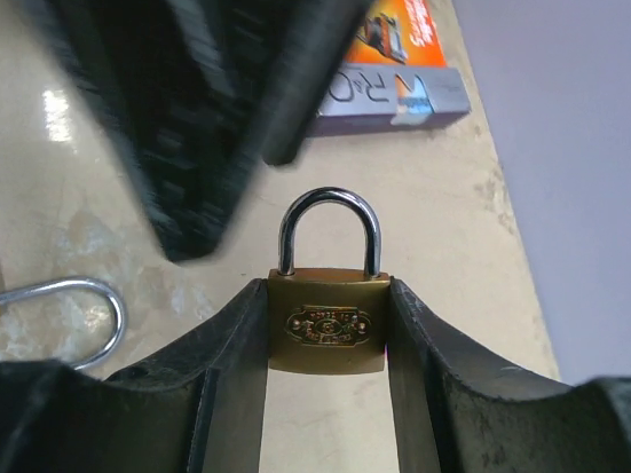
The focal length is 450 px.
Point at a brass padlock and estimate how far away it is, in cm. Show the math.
Position in the image: (328, 313)
Edges: (328, 188), (328, 373)
Apparent span = 373 − 188 = 185 px
True span ≈ 5.6 cm
Depth = focal length × true span ÷ apparent span = 450 × 5.6 ÷ 185 = 13.6 cm
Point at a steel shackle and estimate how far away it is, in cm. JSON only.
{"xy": [340, 196], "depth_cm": 13.0}
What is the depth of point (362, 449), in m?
0.350
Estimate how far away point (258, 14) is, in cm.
7.1
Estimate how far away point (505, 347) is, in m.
0.465
